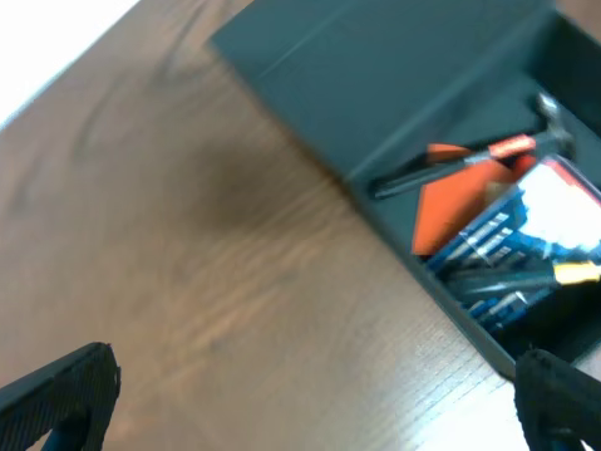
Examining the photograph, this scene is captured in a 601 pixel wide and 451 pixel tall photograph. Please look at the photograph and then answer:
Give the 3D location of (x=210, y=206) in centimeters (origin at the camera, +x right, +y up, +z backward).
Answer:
(-8.5, 1.8, -39.0)

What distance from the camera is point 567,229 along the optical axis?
0.278 metres

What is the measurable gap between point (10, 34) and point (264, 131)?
0.254 metres

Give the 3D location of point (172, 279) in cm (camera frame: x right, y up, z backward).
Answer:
(-11.8, -5.0, -38.2)

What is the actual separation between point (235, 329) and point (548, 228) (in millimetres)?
263

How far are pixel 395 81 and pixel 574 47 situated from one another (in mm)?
129

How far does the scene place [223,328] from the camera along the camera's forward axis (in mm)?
363

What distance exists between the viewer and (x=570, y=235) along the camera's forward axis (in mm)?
278

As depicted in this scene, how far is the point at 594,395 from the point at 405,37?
322mm

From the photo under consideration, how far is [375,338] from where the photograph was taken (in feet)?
1.101

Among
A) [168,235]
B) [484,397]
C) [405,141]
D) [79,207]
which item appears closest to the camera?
[405,141]

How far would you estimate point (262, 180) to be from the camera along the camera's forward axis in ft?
1.262

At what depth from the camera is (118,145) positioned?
0.423 m

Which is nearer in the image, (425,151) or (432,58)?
(432,58)

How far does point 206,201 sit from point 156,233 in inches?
2.25

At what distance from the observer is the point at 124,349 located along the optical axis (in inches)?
14.85

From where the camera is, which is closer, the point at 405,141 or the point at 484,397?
the point at 405,141

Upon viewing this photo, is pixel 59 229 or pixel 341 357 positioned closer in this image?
pixel 341 357

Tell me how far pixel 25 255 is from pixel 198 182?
19.4cm

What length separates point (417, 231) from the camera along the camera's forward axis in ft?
1.120

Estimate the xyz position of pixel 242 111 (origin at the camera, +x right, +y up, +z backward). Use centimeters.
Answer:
(-5.6, 11.2, -40.3)

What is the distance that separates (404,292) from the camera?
13.32 inches

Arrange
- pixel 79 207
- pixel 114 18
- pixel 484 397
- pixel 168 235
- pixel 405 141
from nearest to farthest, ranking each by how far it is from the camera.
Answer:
pixel 405 141
pixel 484 397
pixel 168 235
pixel 79 207
pixel 114 18
